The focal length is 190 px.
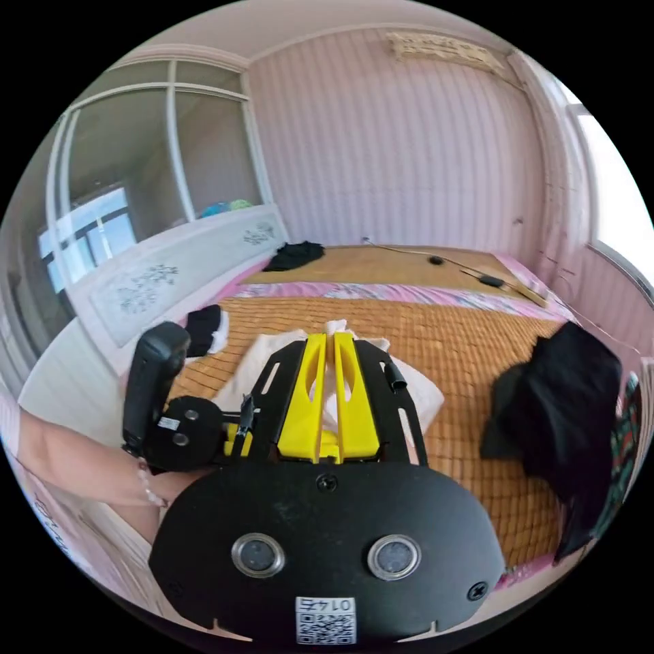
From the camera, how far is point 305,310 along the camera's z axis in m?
0.781

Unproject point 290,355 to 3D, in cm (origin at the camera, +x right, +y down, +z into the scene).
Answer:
(-2.0, 1.1, 9.6)

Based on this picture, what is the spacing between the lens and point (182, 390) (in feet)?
1.635

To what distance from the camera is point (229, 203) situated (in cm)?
132.9

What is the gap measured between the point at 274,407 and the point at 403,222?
1.747m

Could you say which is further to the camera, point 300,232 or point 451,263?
point 300,232

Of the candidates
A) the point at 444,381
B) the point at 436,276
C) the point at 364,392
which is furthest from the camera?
the point at 436,276

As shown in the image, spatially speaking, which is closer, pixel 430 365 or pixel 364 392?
pixel 364 392

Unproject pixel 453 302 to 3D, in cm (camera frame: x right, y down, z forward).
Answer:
(51.5, -12.6, 68.3)

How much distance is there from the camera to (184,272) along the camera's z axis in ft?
3.061

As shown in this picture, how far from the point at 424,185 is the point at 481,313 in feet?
4.049

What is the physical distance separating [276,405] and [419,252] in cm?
149.3

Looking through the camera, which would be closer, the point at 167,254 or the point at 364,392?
the point at 364,392

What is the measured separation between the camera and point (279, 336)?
644mm

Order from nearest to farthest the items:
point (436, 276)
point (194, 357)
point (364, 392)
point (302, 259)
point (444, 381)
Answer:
point (364, 392) → point (444, 381) → point (194, 357) → point (436, 276) → point (302, 259)

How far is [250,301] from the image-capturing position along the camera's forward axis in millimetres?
957

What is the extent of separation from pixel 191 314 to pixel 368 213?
59.70 inches

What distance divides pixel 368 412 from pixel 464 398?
1.449 feet

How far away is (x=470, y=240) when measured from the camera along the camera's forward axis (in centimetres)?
123.6

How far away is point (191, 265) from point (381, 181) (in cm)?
154.0

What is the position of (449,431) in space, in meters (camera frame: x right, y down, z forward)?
(0.249, 0.200, 0.314)

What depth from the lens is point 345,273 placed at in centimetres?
107.4

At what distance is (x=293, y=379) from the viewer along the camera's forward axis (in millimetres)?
83
